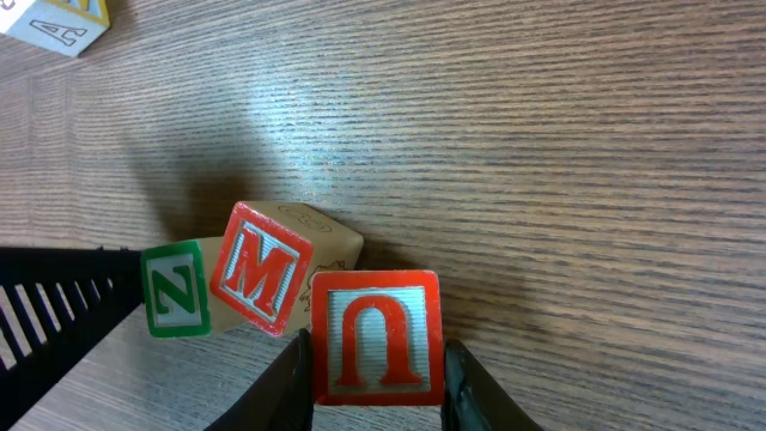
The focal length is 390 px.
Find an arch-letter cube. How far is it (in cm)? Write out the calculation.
Location: (376, 311)
Opposite edges: (375, 271), (378, 403)
Apparent size = √((378 − 375)² + (403 − 271)²) = 132 px
Real size ≈ 2.9 cm
Distance = focal length × real size ÷ apparent size = 390 × 2.9 ÷ 132 = 8.6 cm
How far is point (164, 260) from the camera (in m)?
0.12
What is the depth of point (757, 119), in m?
0.09
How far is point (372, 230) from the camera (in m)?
0.13
